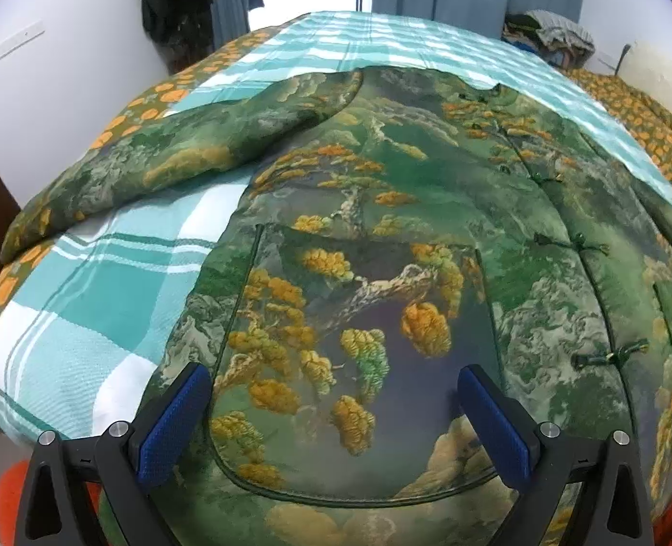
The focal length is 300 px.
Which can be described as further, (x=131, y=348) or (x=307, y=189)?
(x=307, y=189)

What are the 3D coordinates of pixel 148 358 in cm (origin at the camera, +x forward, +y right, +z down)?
(14.4, -11.0, 4.9)

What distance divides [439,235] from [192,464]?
0.179 meters

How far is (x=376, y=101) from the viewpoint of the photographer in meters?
0.302

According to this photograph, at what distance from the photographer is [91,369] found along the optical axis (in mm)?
131

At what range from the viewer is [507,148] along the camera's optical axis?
0.271 m

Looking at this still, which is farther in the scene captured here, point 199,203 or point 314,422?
point 199,203

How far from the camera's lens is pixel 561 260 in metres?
0.164

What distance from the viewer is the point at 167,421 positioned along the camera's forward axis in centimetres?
7.0

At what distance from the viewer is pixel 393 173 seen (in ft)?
0.724

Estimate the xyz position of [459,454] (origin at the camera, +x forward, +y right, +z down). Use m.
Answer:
(0.098, 0.051, 0.074)

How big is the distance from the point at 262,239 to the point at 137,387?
114 mm

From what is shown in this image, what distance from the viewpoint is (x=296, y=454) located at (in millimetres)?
98

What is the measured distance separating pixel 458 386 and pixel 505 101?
0.457 metres

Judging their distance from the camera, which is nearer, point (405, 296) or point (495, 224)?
point (405, 296)

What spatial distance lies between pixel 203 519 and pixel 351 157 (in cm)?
25.4

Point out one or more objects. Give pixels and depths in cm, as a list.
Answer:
- big patch pocket (354, 367): 12.5 cm
- orange-flowered quilt (152, 107): 35.4 cm
- large padded jacket (383, 232): 17.8 cm
- teal-and-white checked blanket (85, 319): 15.6 cm

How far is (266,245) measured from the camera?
169 millimetres
